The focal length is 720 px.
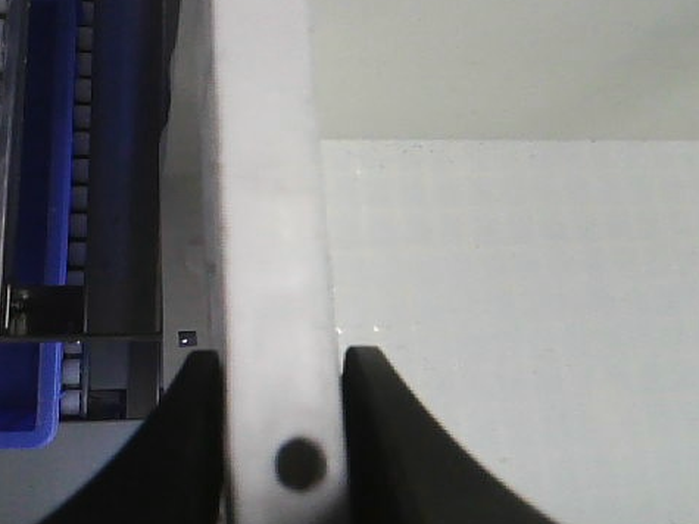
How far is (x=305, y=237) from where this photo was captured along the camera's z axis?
10.2cm

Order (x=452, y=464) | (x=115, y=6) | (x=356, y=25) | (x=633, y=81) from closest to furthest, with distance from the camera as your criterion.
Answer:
(x=452, y=464)
(x=356, y=25)
(x=633, y=81)
(x=115, y=6)

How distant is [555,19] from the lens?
271 millimetres

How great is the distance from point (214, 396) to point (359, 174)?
26.7cm

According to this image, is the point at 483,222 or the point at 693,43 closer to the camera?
the point at 693,43

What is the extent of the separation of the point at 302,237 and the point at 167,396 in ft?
0.093

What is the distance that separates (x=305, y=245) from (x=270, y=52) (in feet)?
0.101

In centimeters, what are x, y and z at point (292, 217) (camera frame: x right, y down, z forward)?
(-0.8, -0.6, 10.3)

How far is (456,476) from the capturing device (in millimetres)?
84

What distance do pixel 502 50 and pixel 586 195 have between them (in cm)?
10.5

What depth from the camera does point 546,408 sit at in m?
0.355

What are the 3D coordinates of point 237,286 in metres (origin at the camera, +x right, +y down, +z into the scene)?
(-0.015, 0.003, 0.098)

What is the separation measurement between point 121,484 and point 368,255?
0.274 m

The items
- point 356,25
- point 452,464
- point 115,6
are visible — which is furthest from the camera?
point 115,6

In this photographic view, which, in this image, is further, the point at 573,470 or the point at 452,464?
the point at 573,470

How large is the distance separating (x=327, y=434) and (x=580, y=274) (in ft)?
0.936

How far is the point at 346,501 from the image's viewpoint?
9.6cm

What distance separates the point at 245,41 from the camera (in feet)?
0.355

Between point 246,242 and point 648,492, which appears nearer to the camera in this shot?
point 246,242

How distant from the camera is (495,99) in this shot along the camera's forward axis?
326 millimetres

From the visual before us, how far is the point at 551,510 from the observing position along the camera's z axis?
35.4 centimetres

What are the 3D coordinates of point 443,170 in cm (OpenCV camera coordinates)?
(4.6, -4.5, 35.9)

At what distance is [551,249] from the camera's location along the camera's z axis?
1.166 feet
